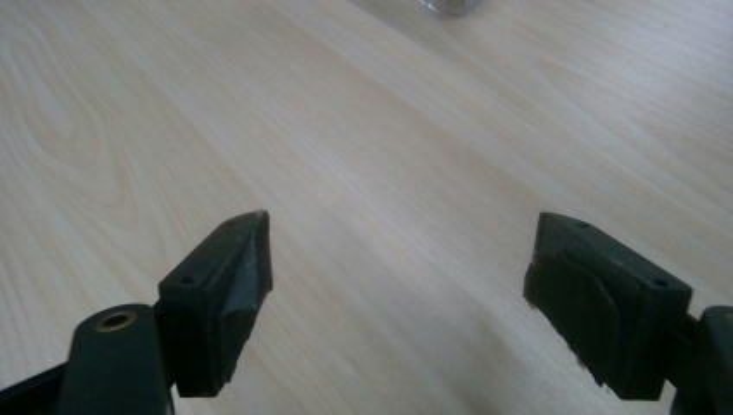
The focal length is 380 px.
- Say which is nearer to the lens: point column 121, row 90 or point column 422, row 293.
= point column 422, row 293
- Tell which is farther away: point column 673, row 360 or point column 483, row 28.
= point column 483, row 28
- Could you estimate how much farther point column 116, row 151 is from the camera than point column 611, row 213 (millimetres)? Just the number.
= 31
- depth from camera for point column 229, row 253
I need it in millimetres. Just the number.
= 75
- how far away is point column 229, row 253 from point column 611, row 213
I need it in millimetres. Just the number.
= 144
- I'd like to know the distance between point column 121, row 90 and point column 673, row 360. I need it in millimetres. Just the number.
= 243
